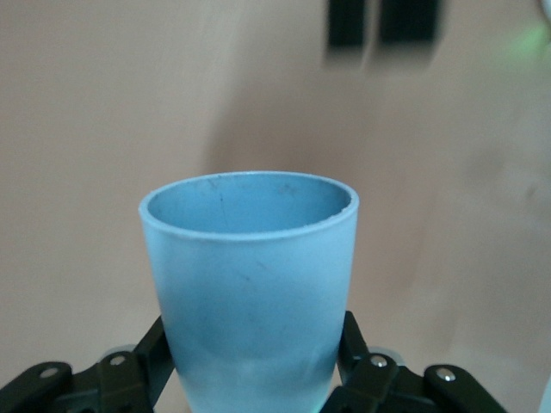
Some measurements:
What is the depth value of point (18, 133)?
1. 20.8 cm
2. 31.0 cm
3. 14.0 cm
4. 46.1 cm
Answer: 4. 46.1 cm
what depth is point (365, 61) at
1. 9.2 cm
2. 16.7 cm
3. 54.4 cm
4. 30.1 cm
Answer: 3. 54.4 cm
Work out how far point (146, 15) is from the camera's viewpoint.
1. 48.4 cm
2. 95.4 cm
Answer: 1. 48.4 cm
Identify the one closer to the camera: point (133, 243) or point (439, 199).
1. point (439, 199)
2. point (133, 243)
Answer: 2. point (133, 243)
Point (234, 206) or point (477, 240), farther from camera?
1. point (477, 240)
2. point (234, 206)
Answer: 1. point (477, 240)
